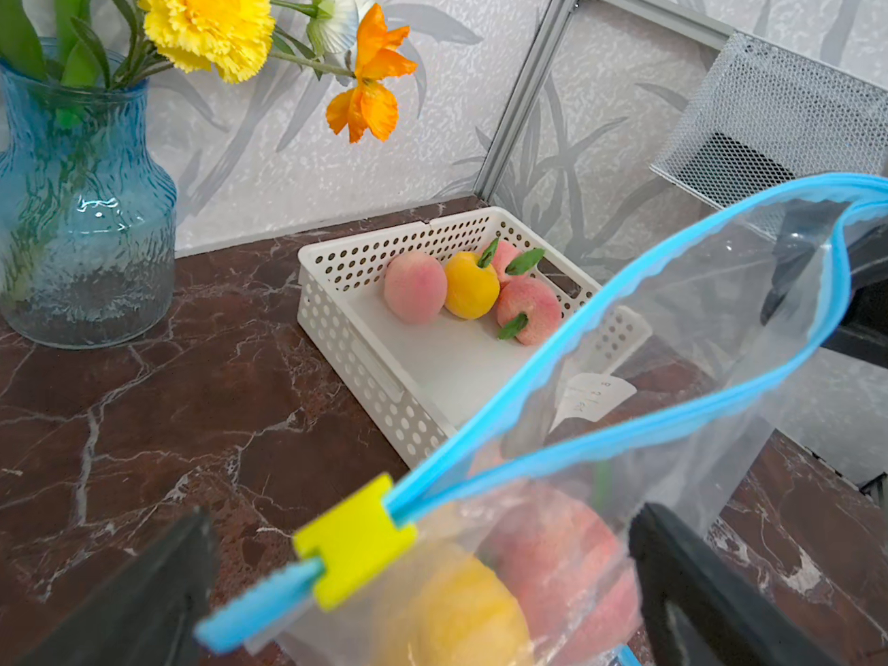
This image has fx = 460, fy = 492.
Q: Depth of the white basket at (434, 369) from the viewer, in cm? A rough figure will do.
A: 48cm
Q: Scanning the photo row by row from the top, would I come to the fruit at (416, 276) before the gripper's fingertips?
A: yes
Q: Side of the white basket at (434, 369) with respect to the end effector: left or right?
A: right
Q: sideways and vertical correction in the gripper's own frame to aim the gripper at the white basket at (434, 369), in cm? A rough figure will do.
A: right: 1cm, then down: 22cm
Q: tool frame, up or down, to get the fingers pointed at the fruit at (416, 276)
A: down
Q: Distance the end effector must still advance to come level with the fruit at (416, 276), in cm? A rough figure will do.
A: 37cm
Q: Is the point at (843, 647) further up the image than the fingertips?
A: no
